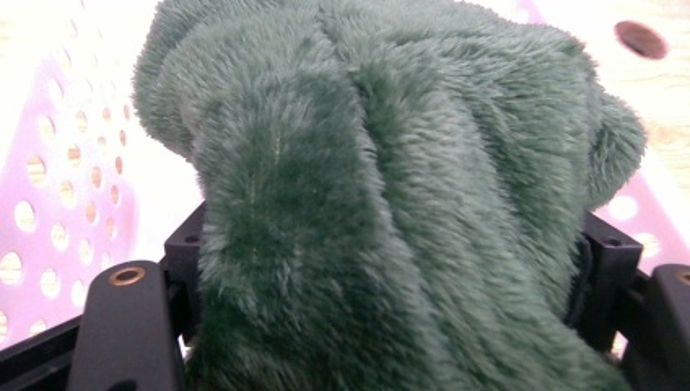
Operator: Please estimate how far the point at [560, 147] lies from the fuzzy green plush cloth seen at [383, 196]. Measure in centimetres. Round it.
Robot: 4 centimeters
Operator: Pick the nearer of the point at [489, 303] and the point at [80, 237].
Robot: the point at [489, 303]
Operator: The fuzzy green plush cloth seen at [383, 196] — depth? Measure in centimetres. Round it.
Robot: 6 centimeters
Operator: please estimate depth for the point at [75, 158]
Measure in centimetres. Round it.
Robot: 13 centimeters
